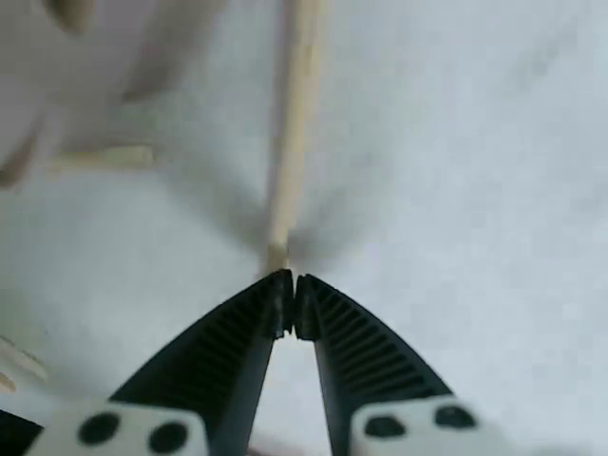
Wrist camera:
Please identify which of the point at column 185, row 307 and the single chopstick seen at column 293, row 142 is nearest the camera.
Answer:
single chopstick seen at column 293, row 142
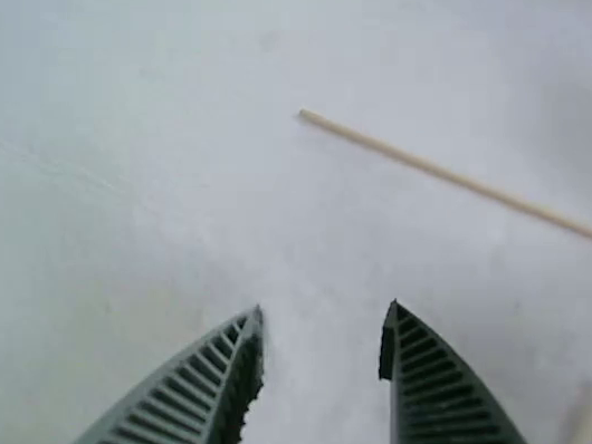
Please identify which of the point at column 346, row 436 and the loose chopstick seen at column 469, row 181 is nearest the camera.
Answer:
point at column 346, row 436
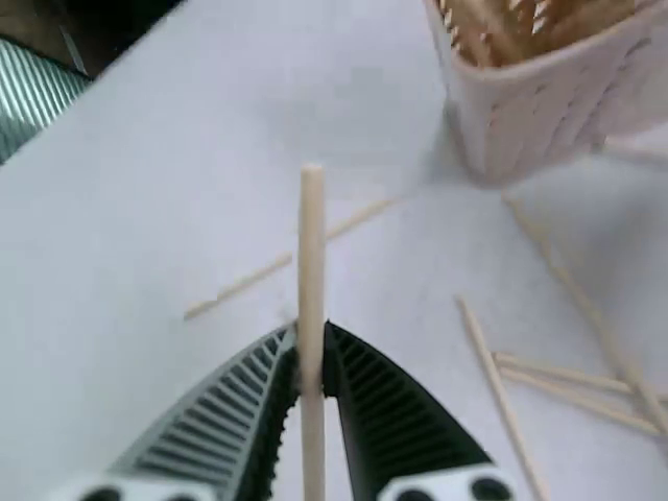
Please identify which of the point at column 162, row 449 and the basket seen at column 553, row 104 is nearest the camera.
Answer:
point at column 162, row 449
